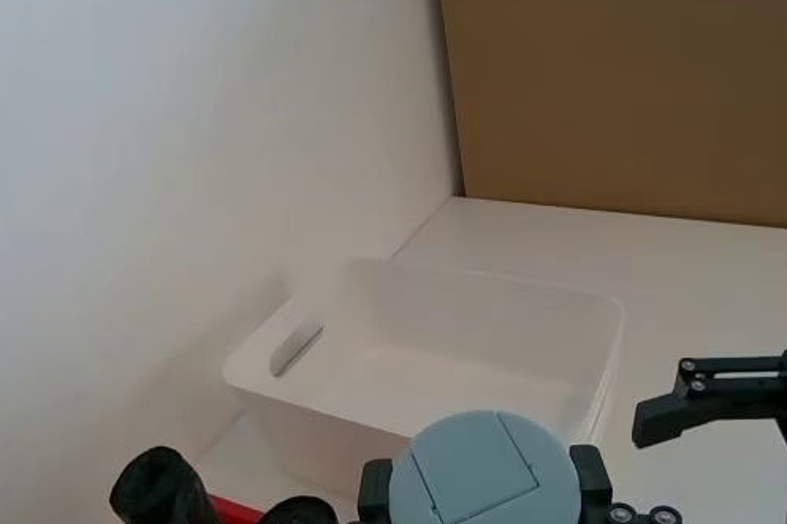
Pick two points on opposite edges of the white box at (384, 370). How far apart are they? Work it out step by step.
True size ≈ 32.0 cm
Endpoints: (242, 402), (622, 317)
Size in pixels = √((622 - 242)² + (402 - 317)²) = 389 px
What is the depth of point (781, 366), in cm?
22.9
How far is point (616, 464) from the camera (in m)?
0.520
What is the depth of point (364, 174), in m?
0.764
